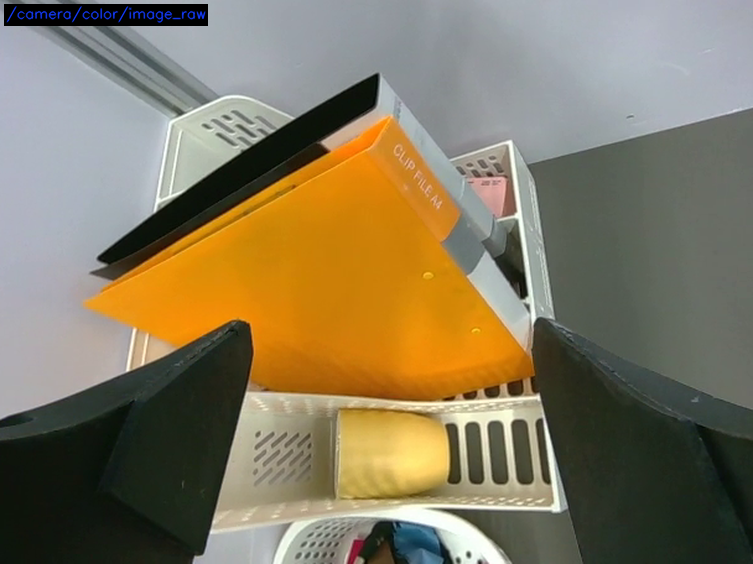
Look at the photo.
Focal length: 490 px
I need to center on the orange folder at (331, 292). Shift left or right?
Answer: left
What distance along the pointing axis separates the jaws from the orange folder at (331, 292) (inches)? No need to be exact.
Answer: 5
